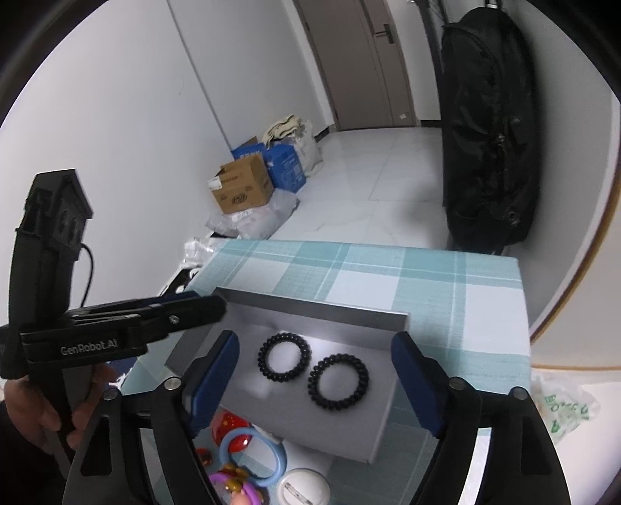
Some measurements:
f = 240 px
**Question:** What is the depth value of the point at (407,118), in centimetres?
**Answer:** 184.3 centimetres.

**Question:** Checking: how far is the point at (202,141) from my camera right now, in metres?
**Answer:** 1.028 metres.

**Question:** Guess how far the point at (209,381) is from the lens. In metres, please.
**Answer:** 0.074 metres.

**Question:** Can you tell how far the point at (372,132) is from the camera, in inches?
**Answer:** 77.1 inches.

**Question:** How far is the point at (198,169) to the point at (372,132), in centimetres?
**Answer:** 165.2 centimetres.

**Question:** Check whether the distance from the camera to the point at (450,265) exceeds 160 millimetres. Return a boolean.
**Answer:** True

